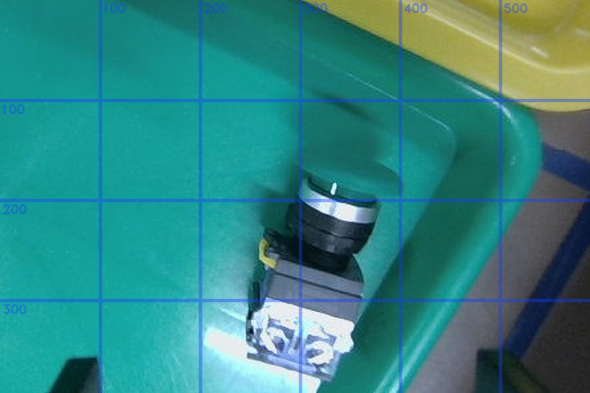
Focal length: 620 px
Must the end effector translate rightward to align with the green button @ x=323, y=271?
yes
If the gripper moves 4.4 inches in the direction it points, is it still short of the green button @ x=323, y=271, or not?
no
